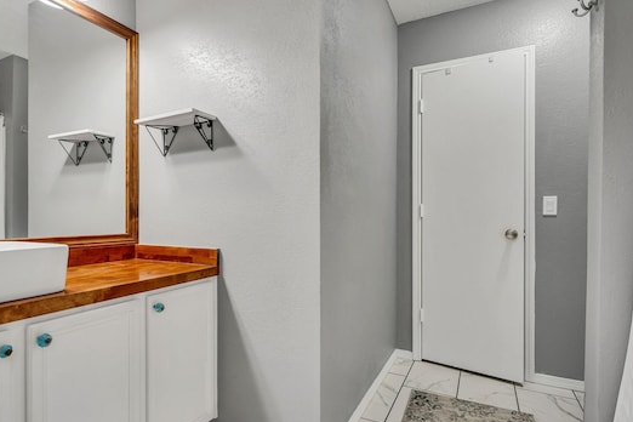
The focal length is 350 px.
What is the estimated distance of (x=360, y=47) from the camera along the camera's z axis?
1.96 meters

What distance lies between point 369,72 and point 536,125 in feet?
3.89

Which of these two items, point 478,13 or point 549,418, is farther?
point 478,13

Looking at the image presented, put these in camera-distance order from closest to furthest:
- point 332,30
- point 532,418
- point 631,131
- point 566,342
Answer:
1. point 631,131
2. point 332,30
3. point 532,418
4. point 566,342

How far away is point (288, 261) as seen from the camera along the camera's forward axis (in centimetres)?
149

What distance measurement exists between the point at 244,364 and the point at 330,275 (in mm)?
583

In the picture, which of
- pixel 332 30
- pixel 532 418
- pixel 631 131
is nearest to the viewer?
pixel 631 131

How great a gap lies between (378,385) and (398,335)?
570 millimetres

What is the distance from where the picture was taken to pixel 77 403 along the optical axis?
1014 millimetres

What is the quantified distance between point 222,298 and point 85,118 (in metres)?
1.14

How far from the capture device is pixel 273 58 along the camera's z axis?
1530mm

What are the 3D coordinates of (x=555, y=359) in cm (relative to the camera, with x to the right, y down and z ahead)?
(154, 97, 233)

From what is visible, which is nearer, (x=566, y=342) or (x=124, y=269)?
(x=124, y=269)

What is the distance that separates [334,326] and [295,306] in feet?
0.77

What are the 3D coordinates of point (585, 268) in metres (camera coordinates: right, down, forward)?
(1.67, 0.36, 2.26)

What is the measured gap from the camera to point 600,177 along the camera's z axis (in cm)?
133

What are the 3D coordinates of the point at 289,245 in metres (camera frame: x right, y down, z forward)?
(-0.12, 0.15, 1.49)

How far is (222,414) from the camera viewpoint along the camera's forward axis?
1.62 meters

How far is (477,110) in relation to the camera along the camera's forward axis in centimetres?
251

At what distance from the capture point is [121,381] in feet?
3.80

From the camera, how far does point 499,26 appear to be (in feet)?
8.21

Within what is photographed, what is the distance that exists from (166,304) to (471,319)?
2085 millimetres

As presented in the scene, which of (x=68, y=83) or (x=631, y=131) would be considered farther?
(x=68, y=83)
